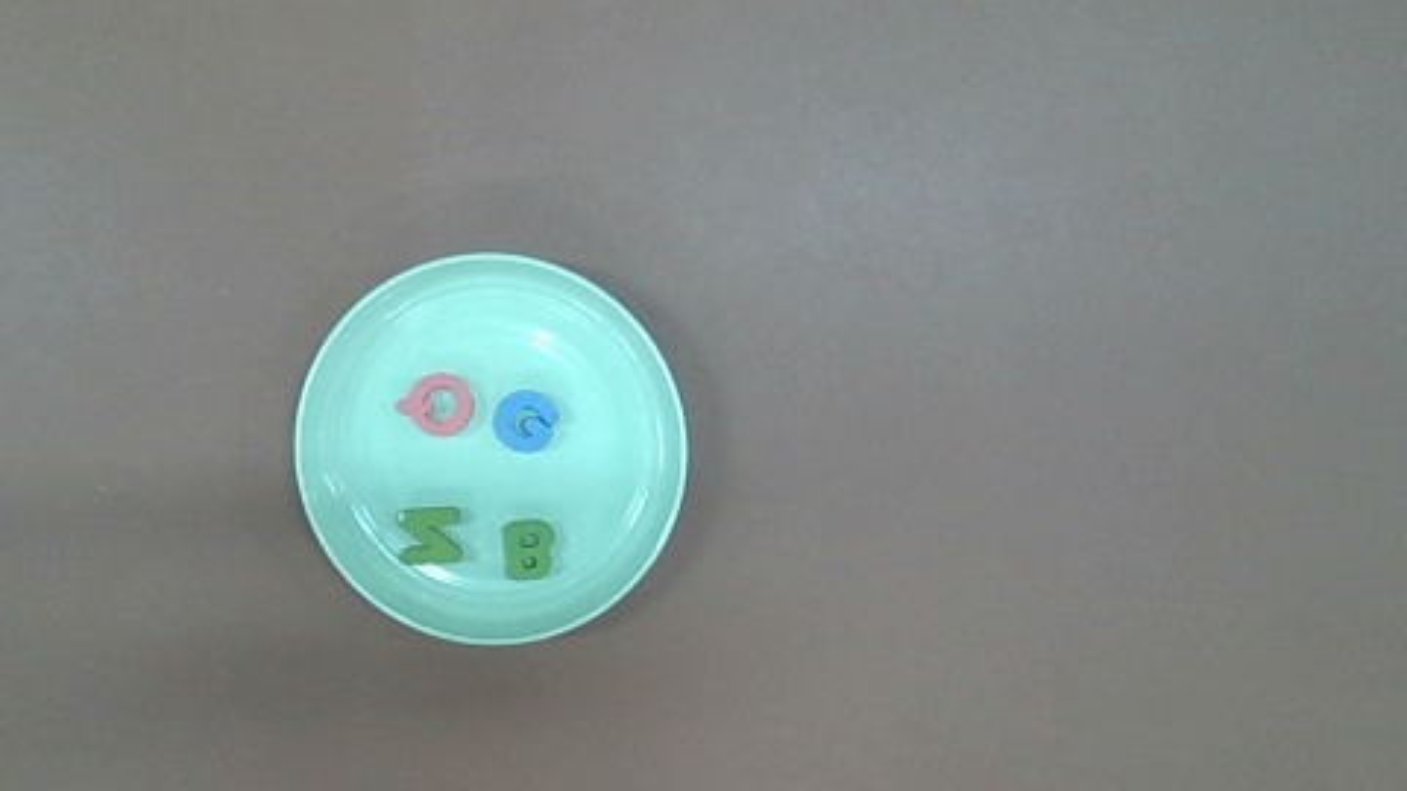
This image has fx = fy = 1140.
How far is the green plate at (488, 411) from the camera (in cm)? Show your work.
True size ≈ 19.8 cm
Edge pixels: (351, 310), (629, 588)
Apparent size = sqrt((629 - 351)^2 + (588 - 310)^2) = 393 px
Distance = focal length * true size / apparent size = 1140 * 19.8 / 393 = 57.4 cm
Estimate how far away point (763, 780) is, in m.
0.62
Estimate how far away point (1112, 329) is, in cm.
57.5
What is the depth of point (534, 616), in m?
0.59
